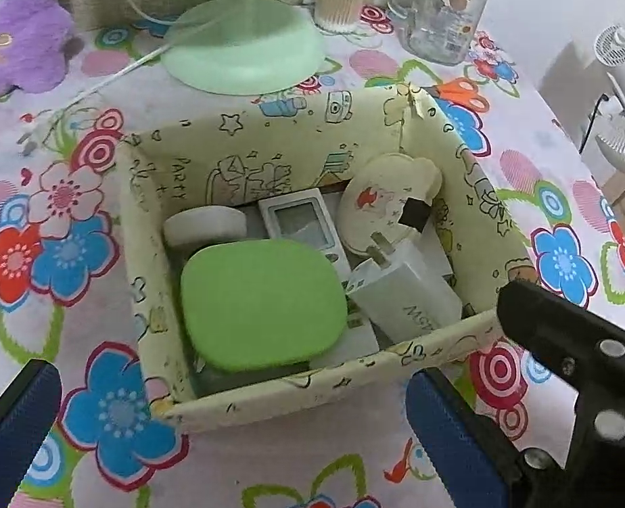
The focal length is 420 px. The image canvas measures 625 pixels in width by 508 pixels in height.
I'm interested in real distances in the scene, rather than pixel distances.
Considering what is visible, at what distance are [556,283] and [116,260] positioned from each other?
0.356 m

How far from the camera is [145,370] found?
0.151 metres

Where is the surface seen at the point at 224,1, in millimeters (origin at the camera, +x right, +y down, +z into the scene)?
(-74, -242, 338)

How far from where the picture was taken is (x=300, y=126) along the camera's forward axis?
9.41 inches

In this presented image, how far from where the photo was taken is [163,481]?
8.29 inches

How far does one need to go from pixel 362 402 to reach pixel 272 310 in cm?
9.1

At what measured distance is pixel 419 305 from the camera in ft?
0.739

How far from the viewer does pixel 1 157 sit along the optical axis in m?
0.298

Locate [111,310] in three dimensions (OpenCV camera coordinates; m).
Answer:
(-0.134, 0.039, 0.254)

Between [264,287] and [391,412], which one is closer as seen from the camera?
[264,287]

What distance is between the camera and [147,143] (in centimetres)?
20.9

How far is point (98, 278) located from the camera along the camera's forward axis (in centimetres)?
26.3

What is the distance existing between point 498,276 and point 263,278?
13.3 centimetres

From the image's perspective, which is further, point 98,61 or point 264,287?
point 98,61

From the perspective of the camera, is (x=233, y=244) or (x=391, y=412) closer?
(x=233, y=244)

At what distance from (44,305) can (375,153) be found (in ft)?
0.843

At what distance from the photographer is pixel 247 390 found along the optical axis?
154 mm
